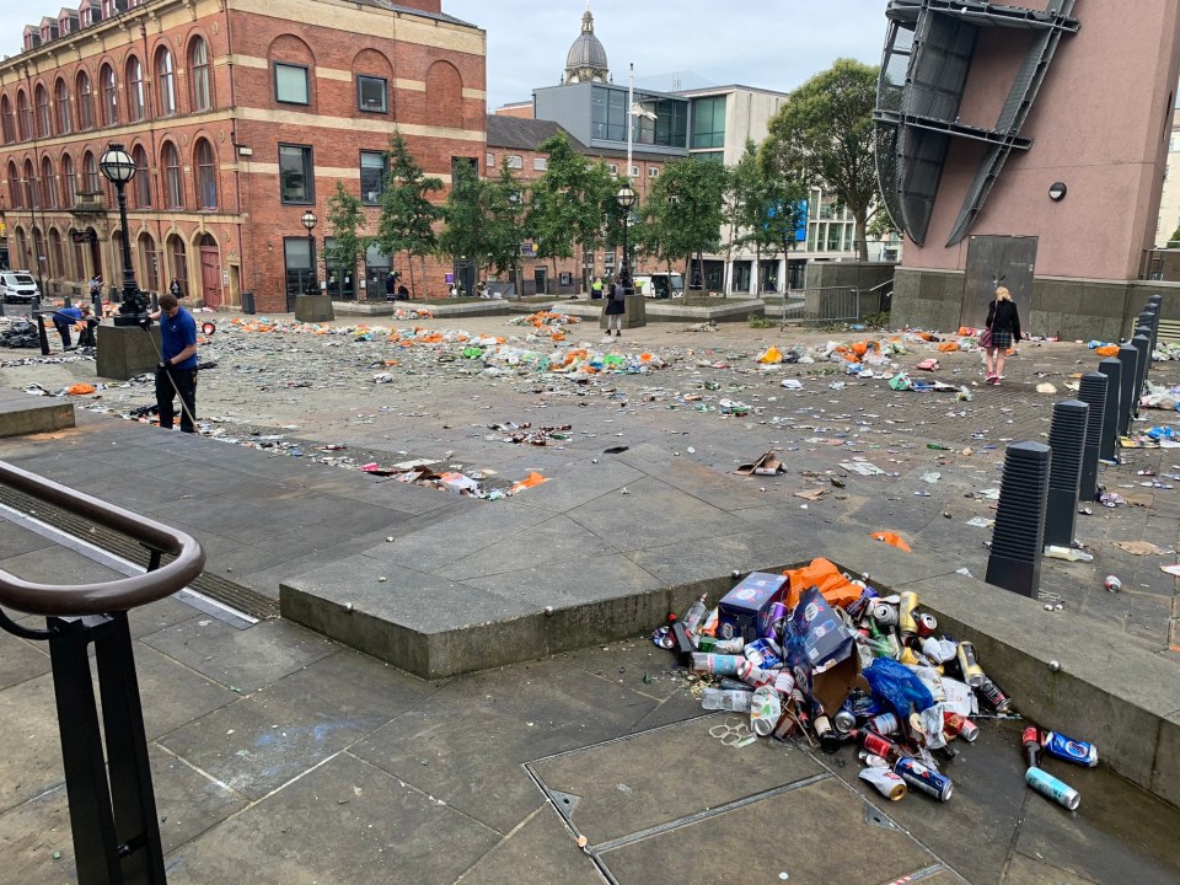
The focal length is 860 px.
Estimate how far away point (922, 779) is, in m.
3.61
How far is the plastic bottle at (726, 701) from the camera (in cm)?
418.8
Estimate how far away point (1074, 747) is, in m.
3.90
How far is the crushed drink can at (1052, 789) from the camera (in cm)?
363.1
